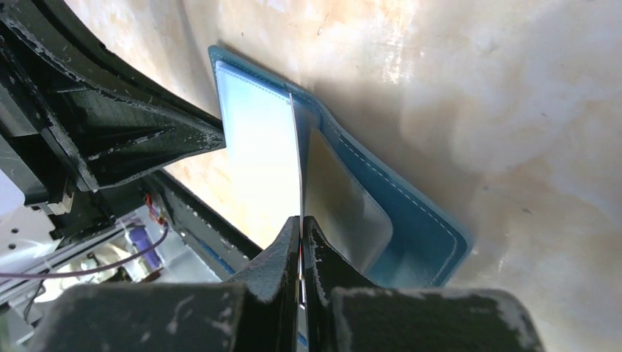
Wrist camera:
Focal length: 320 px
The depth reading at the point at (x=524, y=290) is 108 mm.
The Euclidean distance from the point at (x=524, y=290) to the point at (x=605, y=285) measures 24 mm.
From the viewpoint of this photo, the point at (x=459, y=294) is 33 mm away.
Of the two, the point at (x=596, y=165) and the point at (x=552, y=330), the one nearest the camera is the point at (x=596, y=165).
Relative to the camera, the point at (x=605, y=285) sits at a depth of 88 mm.
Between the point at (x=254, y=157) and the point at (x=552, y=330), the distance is 156 mm.
